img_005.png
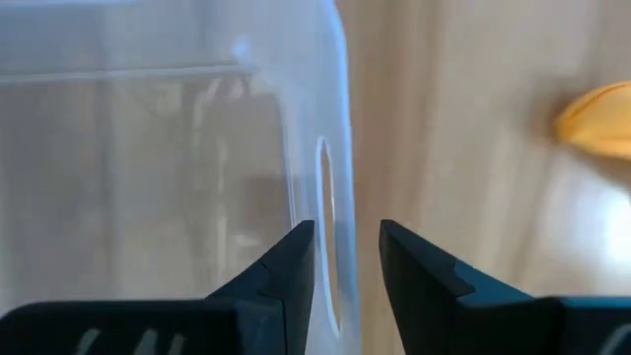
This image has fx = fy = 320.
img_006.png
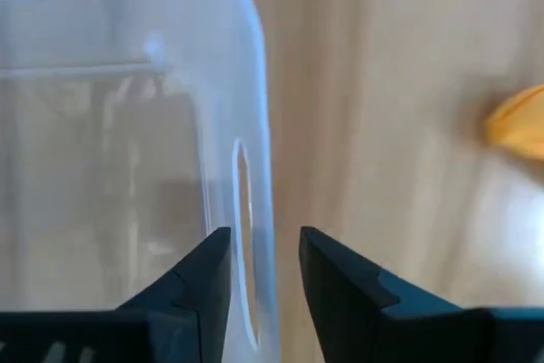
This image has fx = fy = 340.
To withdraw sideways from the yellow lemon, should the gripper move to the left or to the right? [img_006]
left

